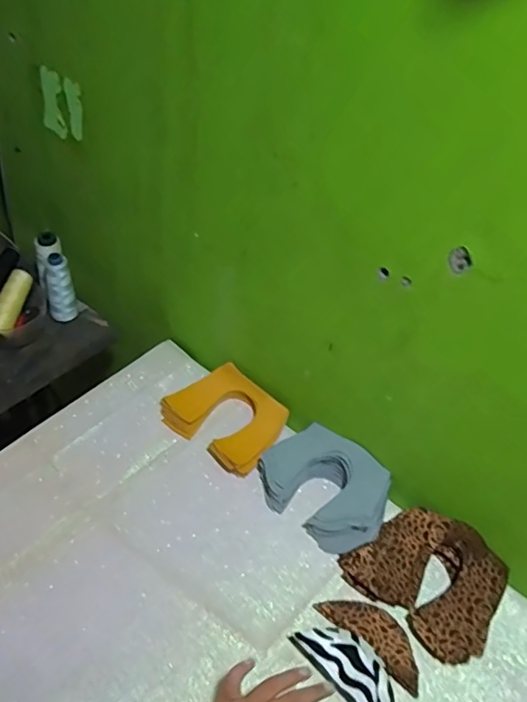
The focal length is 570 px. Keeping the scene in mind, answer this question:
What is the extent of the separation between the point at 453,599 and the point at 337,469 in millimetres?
201

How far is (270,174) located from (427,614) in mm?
502

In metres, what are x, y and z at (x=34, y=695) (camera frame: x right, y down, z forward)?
(-0.235, 0.356, 0.515)

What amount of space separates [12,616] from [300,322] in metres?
0.484

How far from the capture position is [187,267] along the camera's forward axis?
835mm

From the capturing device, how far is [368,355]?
0.674 metres

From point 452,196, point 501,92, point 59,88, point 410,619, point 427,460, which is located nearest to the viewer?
point 501,92

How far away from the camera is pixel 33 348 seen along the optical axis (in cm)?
86.7

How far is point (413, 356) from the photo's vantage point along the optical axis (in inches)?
24.72

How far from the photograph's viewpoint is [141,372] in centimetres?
83.5

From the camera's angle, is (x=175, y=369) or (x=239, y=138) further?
(x=175, y=369)

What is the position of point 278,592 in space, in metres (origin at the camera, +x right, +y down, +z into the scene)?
(0.018, 0.283, 0.640)

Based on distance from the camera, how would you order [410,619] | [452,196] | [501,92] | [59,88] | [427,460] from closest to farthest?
[501,92], [452,196], [410,619], [427,460], [59,88]

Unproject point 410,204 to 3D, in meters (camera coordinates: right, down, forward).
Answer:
(0.123, -0.123, 0.549)

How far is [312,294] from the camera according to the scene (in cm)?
68.8

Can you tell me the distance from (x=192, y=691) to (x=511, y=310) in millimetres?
478

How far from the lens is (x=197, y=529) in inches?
26.94

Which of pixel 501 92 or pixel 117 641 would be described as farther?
pixel 117 641

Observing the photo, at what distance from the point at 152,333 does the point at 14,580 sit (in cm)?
45.5

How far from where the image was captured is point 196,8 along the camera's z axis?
588mm

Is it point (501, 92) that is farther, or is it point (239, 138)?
point (239, 138)

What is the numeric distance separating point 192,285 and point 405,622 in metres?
0.526

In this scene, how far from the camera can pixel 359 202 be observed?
0.574 meters
